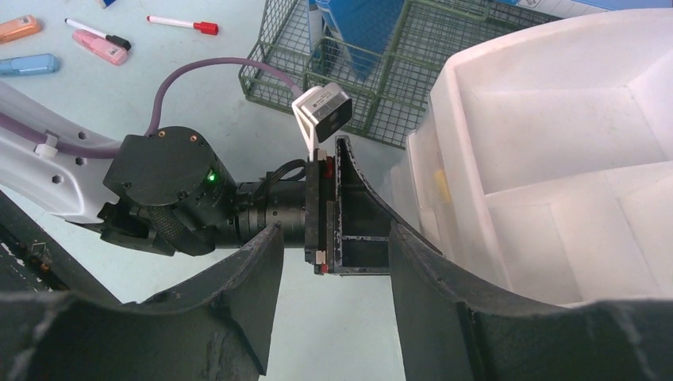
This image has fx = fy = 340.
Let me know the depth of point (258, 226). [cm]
26.3 centimeters.

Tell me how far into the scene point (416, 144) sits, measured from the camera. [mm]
291 millimeters.

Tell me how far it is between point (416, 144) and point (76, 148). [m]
0.250 meters.

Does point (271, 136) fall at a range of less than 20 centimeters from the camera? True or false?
False.

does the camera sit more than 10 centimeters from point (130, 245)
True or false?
True.

